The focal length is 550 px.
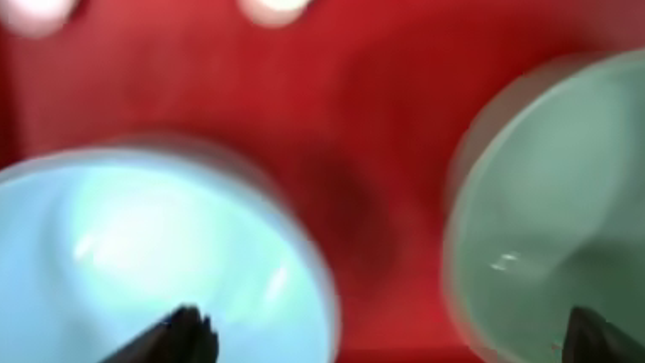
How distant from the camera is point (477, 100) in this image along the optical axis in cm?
19.0

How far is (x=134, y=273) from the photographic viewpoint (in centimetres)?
21.3

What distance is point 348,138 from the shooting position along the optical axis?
19.6 centimetres

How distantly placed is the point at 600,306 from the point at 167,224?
0.543ft

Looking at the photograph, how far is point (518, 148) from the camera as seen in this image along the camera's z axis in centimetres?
19.5

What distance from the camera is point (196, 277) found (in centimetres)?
21.4

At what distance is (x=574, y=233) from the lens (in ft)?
0.70

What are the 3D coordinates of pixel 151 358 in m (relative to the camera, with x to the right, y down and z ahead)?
(-0.022, 0.024, 0.079)

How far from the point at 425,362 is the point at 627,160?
0.12 metres

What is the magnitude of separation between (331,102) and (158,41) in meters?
0.06

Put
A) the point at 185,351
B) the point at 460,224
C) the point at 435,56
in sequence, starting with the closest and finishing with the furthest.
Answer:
the point at 185,351 → the point at 460,224 → the point at 435,56

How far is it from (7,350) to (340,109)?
0.13 m

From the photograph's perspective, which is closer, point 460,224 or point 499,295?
point 460,224

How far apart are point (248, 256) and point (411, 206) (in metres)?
0.06

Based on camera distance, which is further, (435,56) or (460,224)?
(435,56)

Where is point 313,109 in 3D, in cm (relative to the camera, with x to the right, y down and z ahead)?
(-0.3, -2.5, 19.1)

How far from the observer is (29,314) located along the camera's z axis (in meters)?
0.20

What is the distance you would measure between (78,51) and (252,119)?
5.7cm

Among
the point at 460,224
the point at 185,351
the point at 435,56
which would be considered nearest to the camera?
the point at 185,351

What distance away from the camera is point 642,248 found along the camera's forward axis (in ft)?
0.69

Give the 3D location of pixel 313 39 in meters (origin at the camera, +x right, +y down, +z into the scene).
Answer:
(-0.003, -0.047, 0.180)

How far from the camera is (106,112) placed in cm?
19.0
